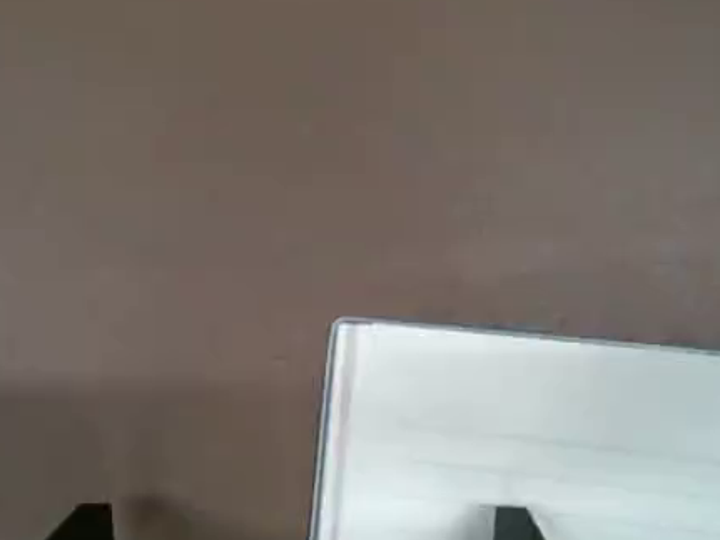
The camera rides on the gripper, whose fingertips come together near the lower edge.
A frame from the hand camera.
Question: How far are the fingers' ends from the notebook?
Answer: 0.089 m

